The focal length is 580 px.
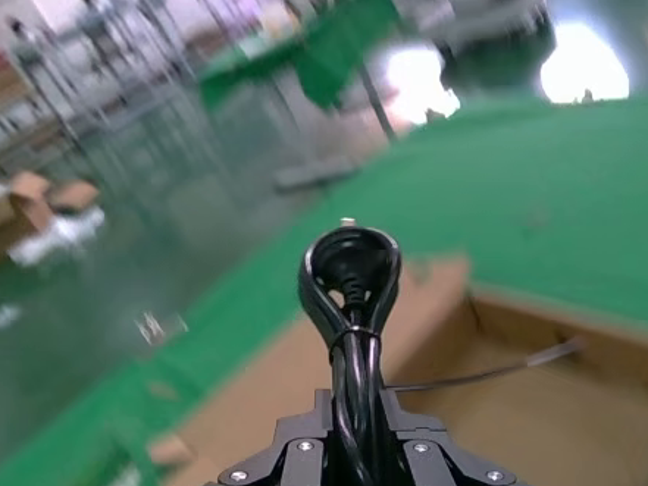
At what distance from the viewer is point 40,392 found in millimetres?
2448

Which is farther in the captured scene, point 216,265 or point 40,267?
point 40,267

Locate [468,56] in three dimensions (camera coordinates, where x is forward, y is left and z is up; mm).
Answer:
(3518, -903, 1170)

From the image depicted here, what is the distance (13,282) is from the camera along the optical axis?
12.182 feet

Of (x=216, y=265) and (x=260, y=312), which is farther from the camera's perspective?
(x=216, y=265)

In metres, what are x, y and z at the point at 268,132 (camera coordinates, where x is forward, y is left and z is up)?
(4.010, 0.390, 0.775)

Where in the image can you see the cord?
(348, 320)

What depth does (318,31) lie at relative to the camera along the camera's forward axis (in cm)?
244.4

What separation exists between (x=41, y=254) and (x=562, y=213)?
3.949 metres

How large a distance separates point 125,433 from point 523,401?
16.40 inches

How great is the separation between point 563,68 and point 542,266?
2.588m

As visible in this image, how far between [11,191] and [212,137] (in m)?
1.466

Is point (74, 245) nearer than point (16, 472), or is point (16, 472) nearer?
point (16, 472)

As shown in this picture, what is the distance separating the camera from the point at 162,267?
9.599 ft

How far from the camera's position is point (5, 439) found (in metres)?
2.282

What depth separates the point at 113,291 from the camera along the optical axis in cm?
294.2

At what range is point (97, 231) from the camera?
12.540ft

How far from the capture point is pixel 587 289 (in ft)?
1.687

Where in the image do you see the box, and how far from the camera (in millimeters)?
[634, 363], 392 millimeters
